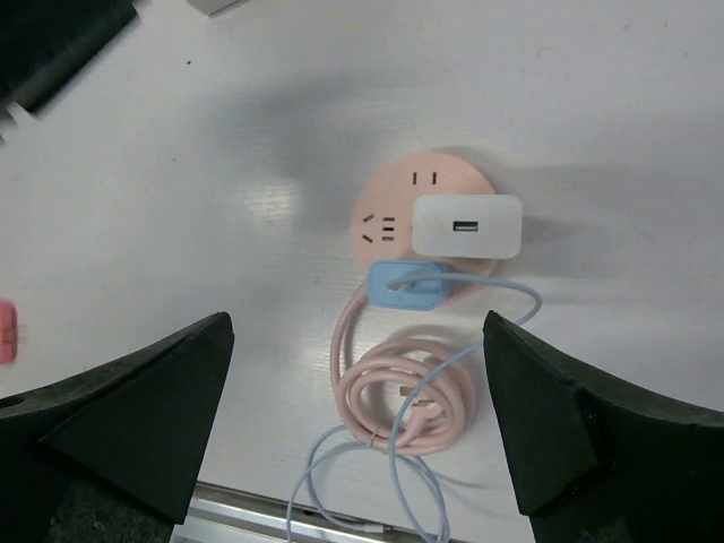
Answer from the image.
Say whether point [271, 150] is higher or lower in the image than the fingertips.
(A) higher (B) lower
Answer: A
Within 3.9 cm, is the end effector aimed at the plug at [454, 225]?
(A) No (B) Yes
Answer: A
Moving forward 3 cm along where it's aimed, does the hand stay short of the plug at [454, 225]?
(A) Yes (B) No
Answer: A
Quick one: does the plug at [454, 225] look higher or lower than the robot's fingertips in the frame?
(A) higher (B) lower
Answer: A
